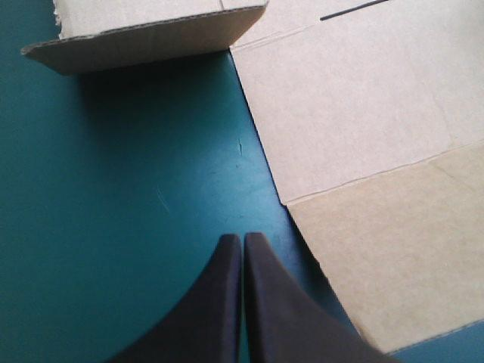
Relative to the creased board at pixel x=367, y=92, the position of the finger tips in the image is lower.
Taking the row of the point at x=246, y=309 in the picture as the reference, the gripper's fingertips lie above it.
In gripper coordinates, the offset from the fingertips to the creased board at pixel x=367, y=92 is 77 millimeters to the right, 31 millimeters up and 125 millimeters forward.
